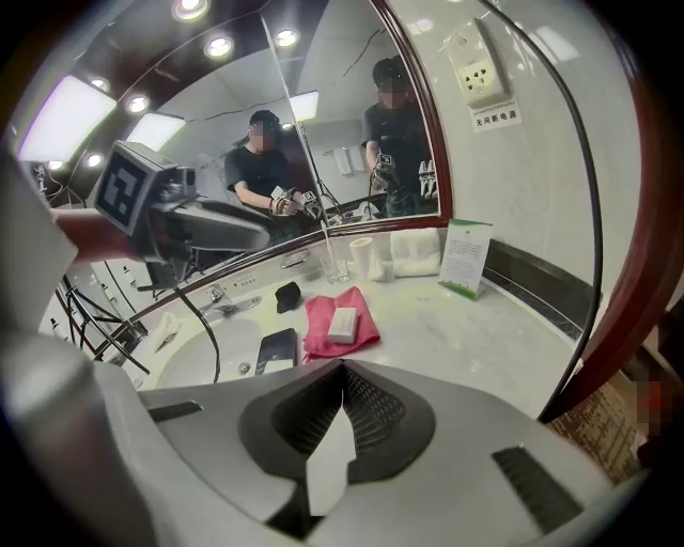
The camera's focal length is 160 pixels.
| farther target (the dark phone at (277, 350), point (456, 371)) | The dark phone at (277, 350). |
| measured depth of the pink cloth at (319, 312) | 339 mm. |
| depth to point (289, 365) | 248 mm. |
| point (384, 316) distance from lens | 310 mm. |
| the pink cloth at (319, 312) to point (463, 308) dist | 292 mm. |
